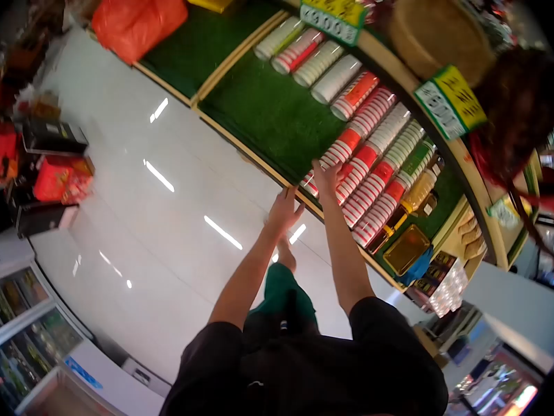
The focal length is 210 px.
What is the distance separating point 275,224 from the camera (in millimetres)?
544

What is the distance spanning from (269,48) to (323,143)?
0.41 metres

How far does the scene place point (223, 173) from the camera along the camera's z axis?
77.40 inches

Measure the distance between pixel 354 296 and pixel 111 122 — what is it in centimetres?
267.8

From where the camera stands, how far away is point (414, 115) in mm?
378

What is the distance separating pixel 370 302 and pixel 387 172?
1.672 ft

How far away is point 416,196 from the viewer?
2.298 feet

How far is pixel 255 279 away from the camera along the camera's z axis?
1.443 ft

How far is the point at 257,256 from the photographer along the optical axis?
0.48 m

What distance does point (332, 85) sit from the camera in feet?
2.09

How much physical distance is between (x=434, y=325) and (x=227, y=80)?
291.1 cm

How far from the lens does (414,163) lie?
2.207ft

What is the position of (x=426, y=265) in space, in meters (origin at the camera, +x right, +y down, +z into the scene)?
(0.673, 0.256, 0.759)

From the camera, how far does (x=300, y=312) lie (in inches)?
23.82

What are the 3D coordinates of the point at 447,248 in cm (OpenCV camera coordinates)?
(99.9, 23.3, 93.0)

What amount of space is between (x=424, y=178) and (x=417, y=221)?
208 mm

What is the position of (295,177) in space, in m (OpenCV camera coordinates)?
(0.064, -0.109, 0.748)
